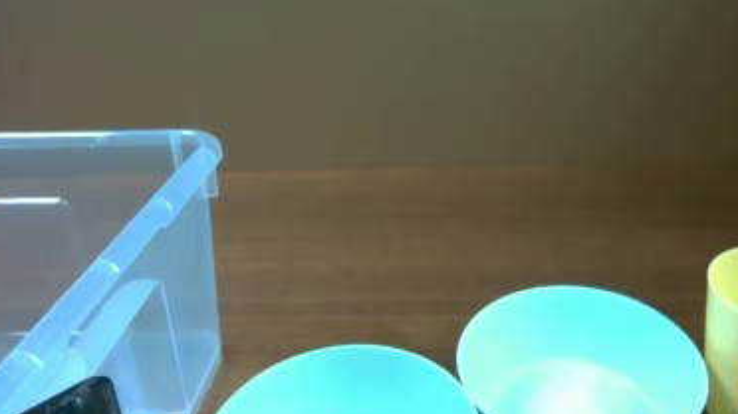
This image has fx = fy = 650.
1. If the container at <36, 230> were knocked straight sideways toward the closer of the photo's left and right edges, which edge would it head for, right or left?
Left.
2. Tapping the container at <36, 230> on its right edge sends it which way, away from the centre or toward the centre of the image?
Away from the centre.
